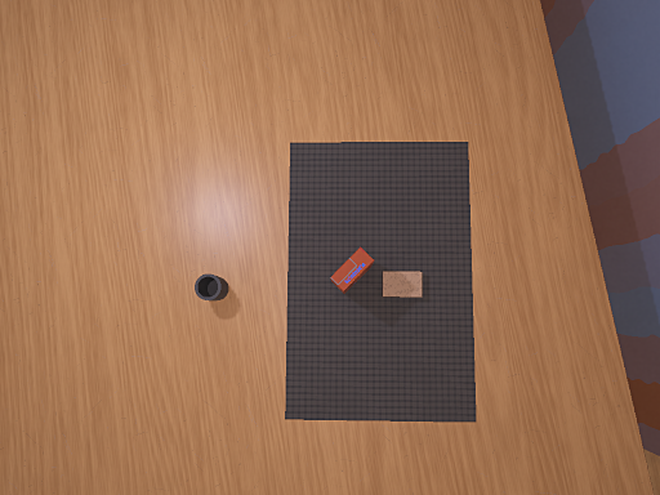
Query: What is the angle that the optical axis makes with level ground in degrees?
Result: 82
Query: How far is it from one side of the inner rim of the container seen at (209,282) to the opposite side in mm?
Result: 31
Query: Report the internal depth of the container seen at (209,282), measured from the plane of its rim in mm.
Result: 51
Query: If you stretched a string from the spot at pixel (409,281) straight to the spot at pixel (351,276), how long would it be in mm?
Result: 121
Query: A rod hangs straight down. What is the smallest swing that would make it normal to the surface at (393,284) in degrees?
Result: 0
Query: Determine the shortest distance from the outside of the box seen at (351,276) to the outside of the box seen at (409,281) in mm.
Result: 19
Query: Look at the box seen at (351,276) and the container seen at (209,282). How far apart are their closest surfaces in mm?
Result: 164
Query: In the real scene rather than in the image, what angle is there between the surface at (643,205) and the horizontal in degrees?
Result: 90
